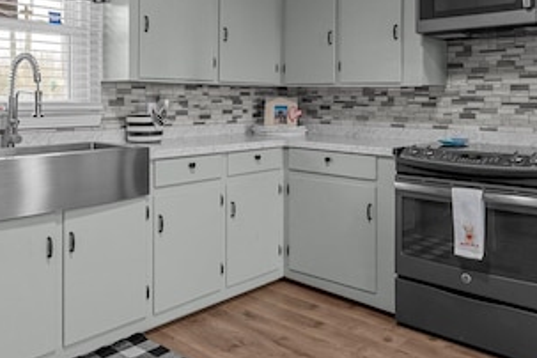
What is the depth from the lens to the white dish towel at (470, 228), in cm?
262.3
